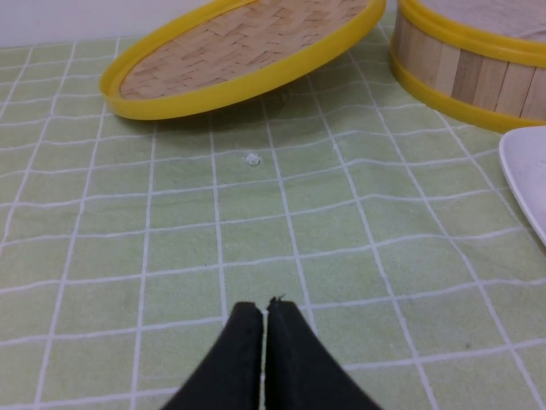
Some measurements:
The surface at x=197, y=237 has a depth from the camera of 33.9 centimeters.
Of the surface at x=59, y=131 and the surface at x=17, y=331, the more distant from the viewpoint is the surface at x=59, y=131.
Measured point to point, the surface at x=197, y=237 and the surface at x=59, y=131 are 19.1 centimeters apart.
The camera sees the surface at x=189, y=316 at a depth of 29.0 centimeters.
The distance from the camera to the surface at x=408, y=32 is 44.9 centimeters.
